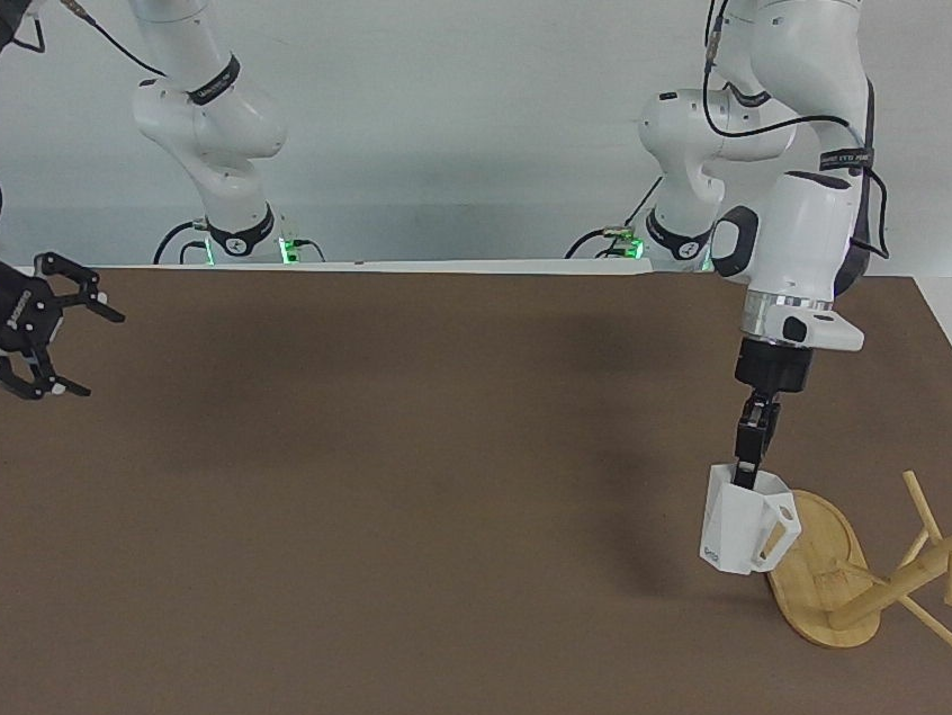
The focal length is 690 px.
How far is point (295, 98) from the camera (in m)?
1.621
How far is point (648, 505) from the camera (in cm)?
97.9
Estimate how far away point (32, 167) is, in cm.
174.6
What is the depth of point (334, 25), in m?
1.491
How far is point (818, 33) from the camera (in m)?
0.745
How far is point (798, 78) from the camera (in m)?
0.772
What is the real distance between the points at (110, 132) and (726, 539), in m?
1.657
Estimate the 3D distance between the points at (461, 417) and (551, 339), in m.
0.222
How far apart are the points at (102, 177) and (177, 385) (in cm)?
99.1
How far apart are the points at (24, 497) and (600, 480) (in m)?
0.814
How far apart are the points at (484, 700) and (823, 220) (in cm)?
64.8
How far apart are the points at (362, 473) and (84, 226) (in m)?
1.391
